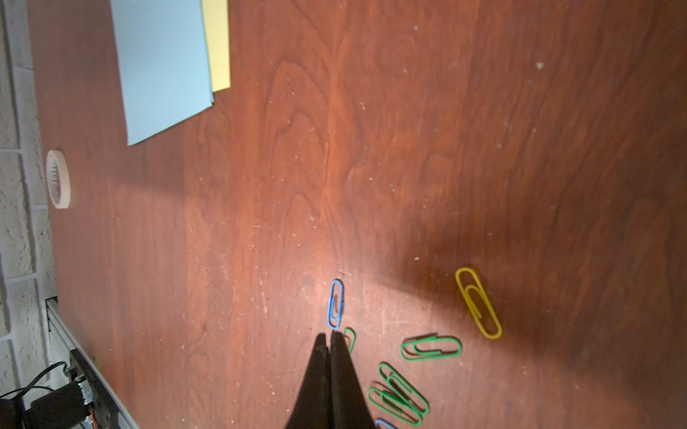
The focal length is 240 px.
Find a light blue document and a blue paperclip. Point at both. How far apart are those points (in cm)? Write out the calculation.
Light blue document: at (163, 66), depth ≈ 20.5 cm
Blue paperclip: at (335, 304), depth ≈ 13.8 cm
Difference across the image ≈ 21.9 cm
Depth difference = 20.5 - 13.8 = 6.7 cm
Straight-line distance = √(difference across the image² + depth difference²) = √(21.9² + 6.7²) = 22.9 cm
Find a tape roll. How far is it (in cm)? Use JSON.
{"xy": [58, 178], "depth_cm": 41.2}
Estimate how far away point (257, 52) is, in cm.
14.9
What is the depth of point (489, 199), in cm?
9.5
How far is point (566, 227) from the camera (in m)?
0.084
